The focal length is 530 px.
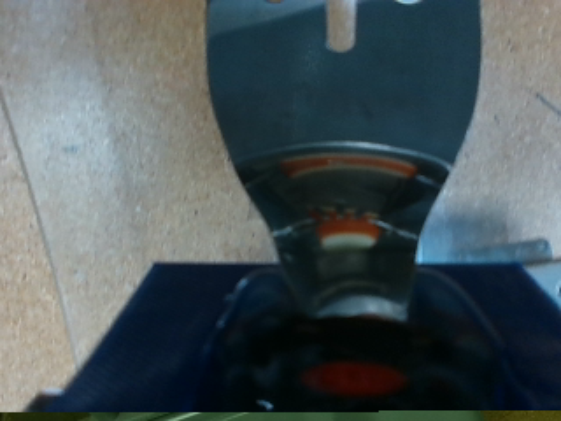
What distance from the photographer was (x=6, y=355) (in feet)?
0.862

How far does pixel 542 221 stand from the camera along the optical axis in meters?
0.266

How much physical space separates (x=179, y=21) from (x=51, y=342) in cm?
16.4

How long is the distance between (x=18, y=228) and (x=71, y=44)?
0.287 feet

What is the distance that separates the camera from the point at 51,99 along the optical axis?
0.781 ft

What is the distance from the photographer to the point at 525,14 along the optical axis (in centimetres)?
24.3

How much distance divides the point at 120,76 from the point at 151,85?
0.014 metres

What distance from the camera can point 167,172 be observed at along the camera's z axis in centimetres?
24.9

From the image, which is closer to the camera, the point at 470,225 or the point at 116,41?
the point at 116,41

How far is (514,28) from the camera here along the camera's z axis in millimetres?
244

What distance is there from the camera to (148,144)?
24.5 cm

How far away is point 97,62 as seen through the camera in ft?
0.774

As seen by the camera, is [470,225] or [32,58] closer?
[32,58]

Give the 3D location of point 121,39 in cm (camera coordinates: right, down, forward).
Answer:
(-7.3, -7.4, 23.5)

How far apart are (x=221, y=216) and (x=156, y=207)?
0.100 ft

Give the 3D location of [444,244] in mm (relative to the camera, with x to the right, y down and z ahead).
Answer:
(76, 17, 265)

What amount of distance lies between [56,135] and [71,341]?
99mm

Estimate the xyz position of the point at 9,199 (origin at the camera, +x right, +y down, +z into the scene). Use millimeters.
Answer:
(-128, -5, 247)

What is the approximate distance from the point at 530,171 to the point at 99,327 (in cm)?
22.2

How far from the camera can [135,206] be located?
0.824ft
